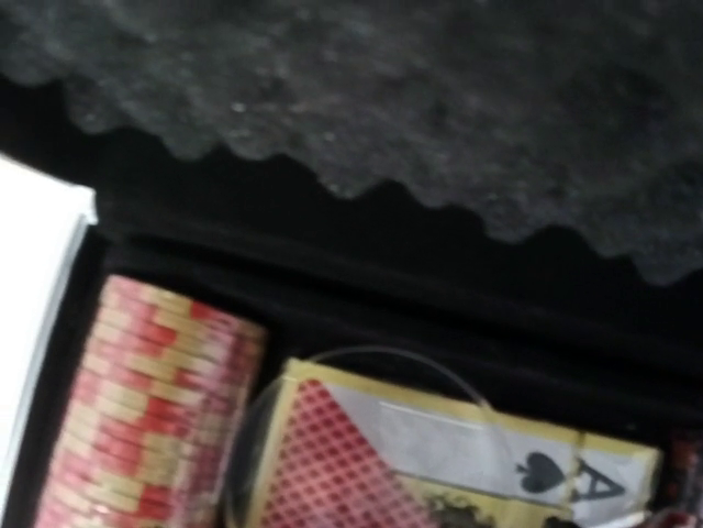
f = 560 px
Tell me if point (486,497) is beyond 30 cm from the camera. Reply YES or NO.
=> NO
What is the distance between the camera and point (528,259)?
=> It's about 11.1 cm away.
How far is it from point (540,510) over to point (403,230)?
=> roughly 7.0 cm
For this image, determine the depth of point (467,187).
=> 9.5 cm from the camera.
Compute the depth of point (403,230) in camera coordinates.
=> I'd say 11.2 cm.
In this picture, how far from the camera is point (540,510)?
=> Point (540,510) sits about 11.6 cm away.
